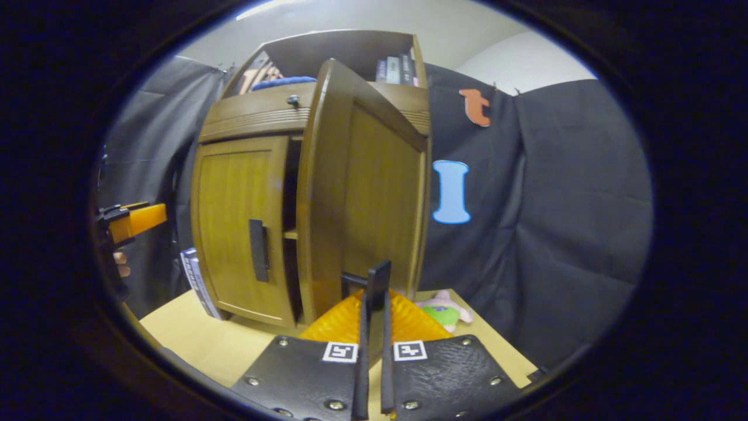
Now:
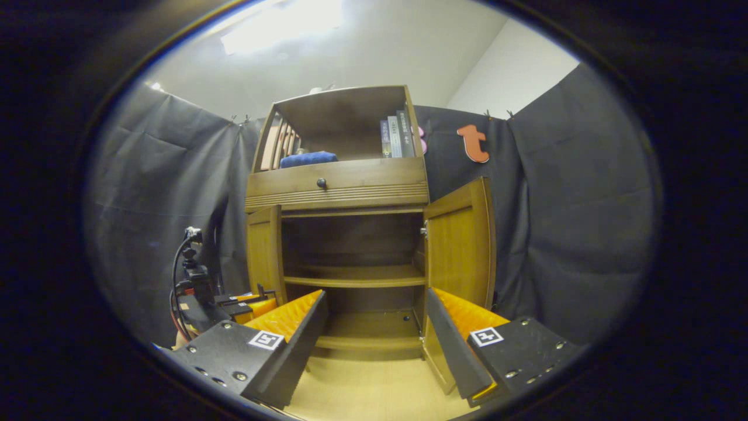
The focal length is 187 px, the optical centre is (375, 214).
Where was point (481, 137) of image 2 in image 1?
[485, 102]
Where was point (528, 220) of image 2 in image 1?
[521, 196]
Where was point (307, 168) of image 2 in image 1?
[280, 88]
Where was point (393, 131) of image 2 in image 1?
[392, 69]
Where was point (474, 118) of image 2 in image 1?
[479, 85]
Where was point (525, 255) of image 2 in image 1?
[513, 232]
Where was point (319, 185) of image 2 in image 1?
[289, 103]
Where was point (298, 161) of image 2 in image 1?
[272, 84]
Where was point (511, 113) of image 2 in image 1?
[518, 91]
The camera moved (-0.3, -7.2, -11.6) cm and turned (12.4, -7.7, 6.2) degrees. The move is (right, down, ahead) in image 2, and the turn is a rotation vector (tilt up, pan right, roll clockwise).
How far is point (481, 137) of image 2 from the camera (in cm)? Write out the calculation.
Same point in image 1: (485, 102)
Lens distortion: too large to triangulate
Estimated depth ≈ 88.3 cm
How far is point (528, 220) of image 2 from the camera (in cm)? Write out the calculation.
Same point in image 1: (521, 196)
Lens distortion: too large to triangulate
Estimated depth ≈ 72.8 cm
